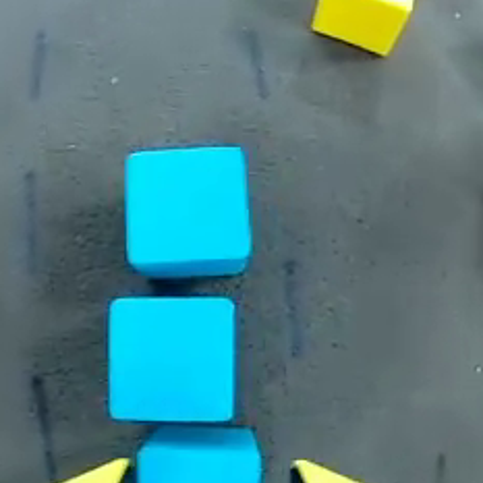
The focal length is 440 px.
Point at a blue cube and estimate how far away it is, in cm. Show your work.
Pixel: (187, 214)
Edge pixels: (127, 212), (247, 212)
Span in the image = 247 - 127 = 120 px
Physical span ≈ 3.0 cm
Distance = focal length * physical span / span in the image = 440 * 3.0 / 120 = 11.0 cm
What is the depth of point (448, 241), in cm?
13.4
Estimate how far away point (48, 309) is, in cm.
13.6
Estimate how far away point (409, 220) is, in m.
0.135
